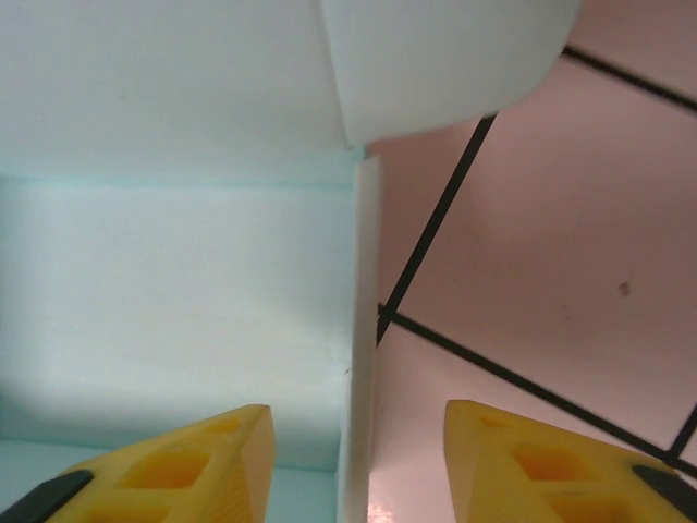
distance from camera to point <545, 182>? 137 mm
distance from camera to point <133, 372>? 157 mm
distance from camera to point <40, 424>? 163 mm
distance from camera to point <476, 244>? 140 mm
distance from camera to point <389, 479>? 146 mm
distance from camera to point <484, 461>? 67 mm
